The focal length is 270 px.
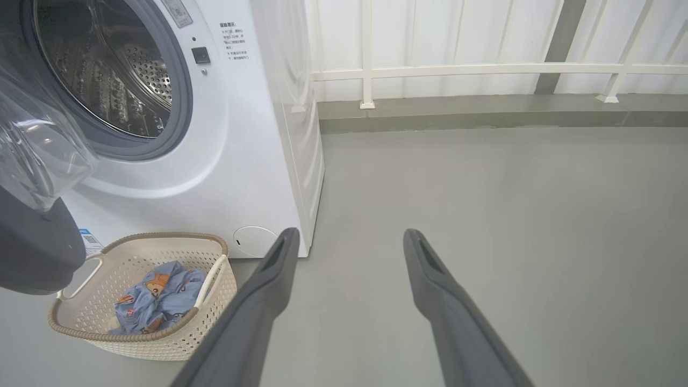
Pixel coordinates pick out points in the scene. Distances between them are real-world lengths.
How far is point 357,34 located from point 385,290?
0.97 m

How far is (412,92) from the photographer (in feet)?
4.13

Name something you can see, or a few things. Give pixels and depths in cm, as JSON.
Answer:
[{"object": "clothes", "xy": [155, 295], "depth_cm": 47.5}, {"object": "cream basket", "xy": [161, 346], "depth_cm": 39.8}]

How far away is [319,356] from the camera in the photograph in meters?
0.46

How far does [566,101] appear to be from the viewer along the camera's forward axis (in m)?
1.10

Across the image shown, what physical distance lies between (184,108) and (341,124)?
0.78 m

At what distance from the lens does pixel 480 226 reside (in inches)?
26.57

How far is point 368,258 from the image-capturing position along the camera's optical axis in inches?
24.46

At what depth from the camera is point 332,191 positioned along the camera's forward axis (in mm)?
837

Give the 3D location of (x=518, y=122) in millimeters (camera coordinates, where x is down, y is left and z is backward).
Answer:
(-300, -736, -1089)

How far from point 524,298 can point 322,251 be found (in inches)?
17.03

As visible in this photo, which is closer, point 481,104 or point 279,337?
point 279,337

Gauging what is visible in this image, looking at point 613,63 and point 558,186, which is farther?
point 613,63

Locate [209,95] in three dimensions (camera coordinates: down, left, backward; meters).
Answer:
(-0.151, 0.201, -0.408)

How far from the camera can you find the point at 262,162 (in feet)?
1.50

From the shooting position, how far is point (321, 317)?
51.9 cm

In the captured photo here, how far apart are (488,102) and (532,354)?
3.465 ft

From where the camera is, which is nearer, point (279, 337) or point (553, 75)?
point (279, 337)
